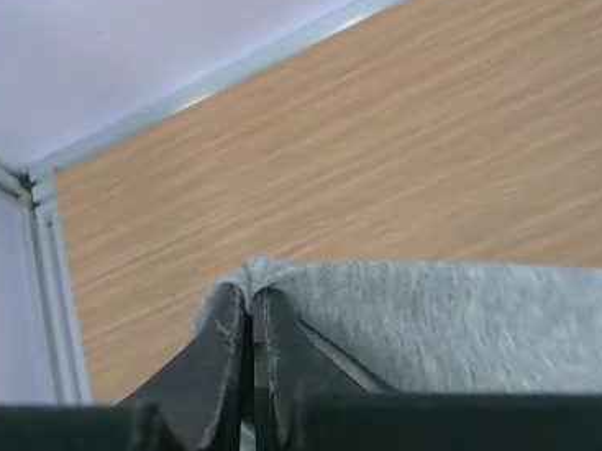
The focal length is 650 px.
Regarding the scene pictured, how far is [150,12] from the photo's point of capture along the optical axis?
0.620 metres

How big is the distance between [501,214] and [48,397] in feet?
1.589

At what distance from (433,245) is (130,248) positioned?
305mm

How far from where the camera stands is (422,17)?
65.5cm

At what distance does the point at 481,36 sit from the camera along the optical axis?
2.056 ft

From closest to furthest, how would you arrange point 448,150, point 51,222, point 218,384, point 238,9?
point 218,384, point 448,150, point 238,9, point 51,222

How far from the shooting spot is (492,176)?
22.60 inches

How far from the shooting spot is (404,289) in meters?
0.163

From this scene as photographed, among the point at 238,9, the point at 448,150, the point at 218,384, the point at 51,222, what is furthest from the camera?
the point at 51,222

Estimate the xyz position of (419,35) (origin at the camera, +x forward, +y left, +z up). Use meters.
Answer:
(0.648, -0.118, 0.191)

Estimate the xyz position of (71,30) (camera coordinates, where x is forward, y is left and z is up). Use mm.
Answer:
(606, 221, 188)

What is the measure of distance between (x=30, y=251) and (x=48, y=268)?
0.134 ft

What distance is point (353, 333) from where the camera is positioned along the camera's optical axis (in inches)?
6.29

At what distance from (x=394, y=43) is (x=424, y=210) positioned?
0.609ft

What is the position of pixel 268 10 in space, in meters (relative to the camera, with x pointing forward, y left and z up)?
(0.666, 0.035, 0.224)

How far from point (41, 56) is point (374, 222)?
0.364m

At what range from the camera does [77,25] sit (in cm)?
60.4

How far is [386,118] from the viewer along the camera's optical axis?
62.6 cm

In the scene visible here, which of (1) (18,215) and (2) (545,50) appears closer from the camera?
(2) (545,50)

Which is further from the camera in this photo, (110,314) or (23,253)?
(23,253)

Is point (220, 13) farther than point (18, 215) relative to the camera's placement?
No

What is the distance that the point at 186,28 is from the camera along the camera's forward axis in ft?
2.135

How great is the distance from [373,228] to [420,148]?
0.089 meters
